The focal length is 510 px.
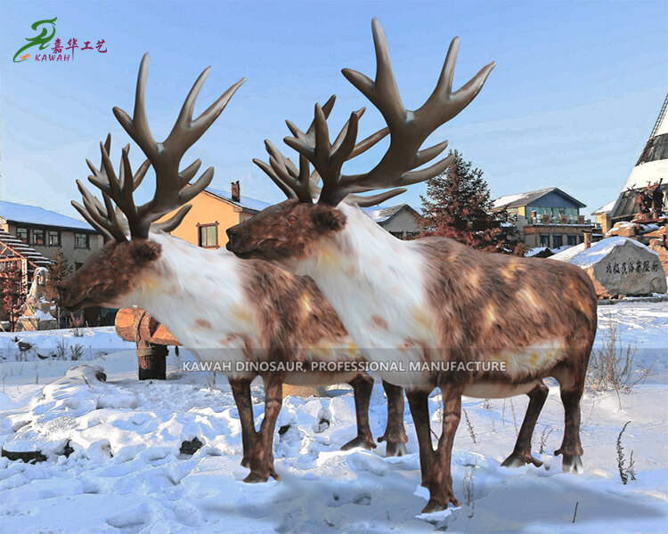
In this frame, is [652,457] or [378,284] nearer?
[378,284]

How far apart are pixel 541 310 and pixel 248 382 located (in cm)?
186

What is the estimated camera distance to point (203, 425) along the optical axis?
4375mm

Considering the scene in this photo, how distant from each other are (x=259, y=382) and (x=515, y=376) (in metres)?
4.90

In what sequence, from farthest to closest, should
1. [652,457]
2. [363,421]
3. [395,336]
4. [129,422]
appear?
[129,422] → [363,421] → [652,457] → [395,336]

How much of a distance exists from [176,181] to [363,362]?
174cm

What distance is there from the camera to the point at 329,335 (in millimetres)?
3498

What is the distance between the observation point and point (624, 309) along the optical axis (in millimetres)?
11242

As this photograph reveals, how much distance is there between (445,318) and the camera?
106 inches

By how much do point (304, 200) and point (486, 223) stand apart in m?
10.8

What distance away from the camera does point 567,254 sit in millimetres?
18891

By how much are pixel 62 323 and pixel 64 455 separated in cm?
1485

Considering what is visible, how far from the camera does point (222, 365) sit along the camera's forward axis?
11.0ft

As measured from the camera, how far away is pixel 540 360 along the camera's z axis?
2.88 m

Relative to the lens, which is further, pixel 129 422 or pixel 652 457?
pixel 129 422

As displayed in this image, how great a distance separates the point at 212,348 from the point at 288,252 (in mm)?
931

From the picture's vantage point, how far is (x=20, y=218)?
2708 cm

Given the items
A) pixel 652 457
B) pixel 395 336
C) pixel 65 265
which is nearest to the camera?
pixel 395 336

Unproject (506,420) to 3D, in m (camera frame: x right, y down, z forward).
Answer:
(1.42, 1.26, 4.23)

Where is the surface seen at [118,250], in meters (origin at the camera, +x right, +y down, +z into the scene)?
(-1.37, -0.10, 3.27)

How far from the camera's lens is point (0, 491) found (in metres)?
3.38

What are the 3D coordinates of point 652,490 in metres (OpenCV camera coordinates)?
(1.75, 1.23, 2.83)
